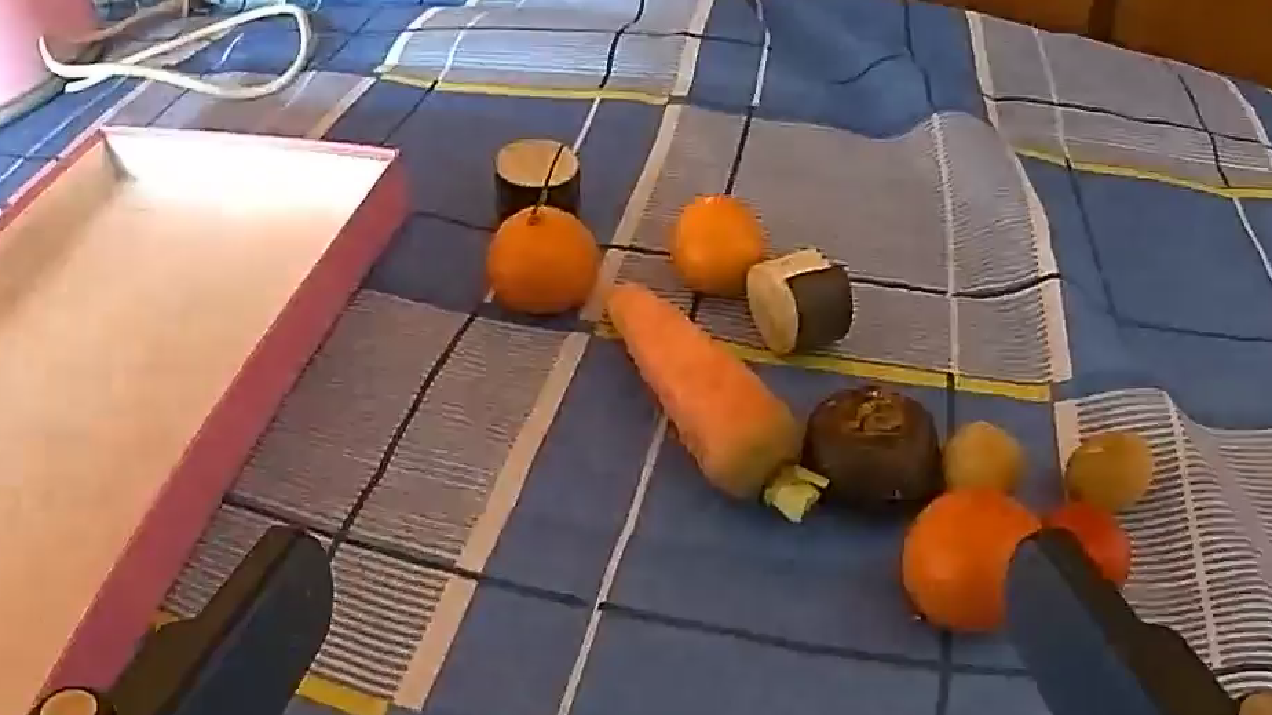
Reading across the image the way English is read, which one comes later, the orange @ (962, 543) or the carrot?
The orange.
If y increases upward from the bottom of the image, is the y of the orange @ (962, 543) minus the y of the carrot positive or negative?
Negative.
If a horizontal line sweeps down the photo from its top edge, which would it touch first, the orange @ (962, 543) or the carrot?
The carrot.
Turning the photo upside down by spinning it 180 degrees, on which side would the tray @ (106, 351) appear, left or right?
Right.
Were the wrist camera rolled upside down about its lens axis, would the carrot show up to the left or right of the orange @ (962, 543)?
Right.
